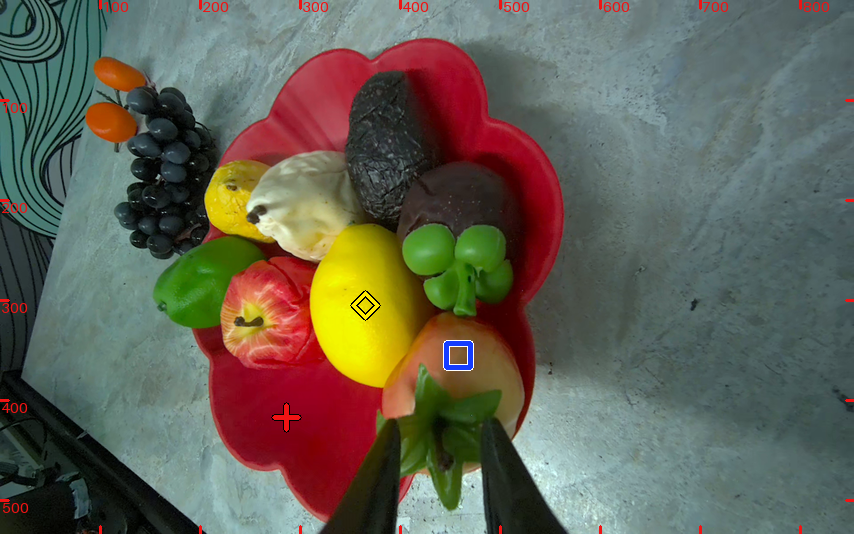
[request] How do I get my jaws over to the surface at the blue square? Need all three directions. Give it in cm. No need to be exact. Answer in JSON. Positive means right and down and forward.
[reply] {"right_cm": 1, "down_cm": -1, "forward_cm": 2}
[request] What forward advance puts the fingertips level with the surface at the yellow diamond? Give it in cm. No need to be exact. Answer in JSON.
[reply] {"estimate_cm": 6}
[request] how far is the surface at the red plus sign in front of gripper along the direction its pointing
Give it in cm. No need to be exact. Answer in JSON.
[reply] {"estimate_cm": 7}
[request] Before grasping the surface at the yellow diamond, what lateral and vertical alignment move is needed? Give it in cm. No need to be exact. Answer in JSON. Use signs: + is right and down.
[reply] {"right_cm": -4, "down_cm": 0}
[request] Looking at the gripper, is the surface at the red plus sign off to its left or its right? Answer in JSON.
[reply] {"estimate": "left"}
